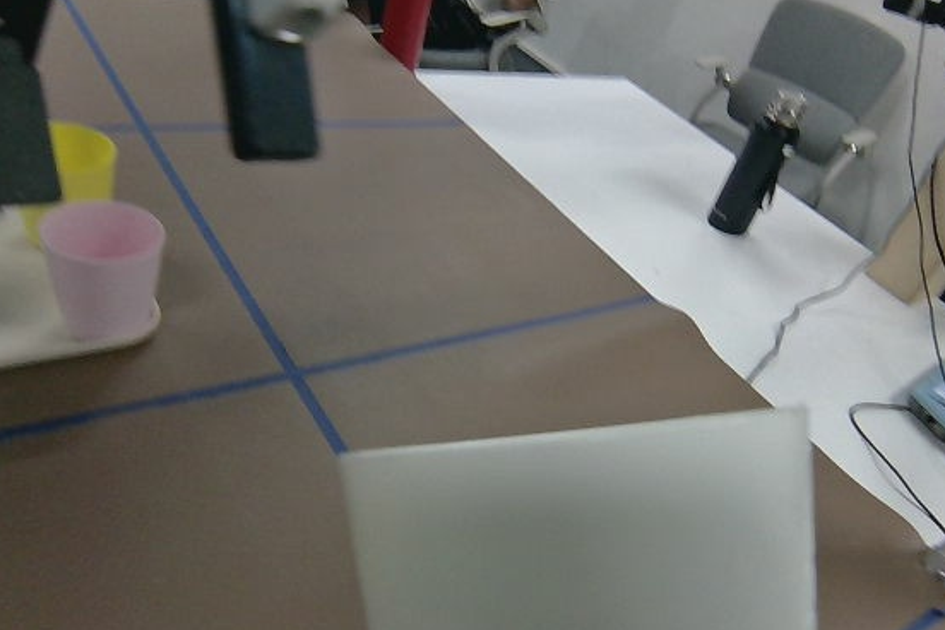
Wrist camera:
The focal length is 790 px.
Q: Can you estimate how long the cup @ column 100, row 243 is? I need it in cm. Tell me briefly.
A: Around 9.6 cm, longest side.
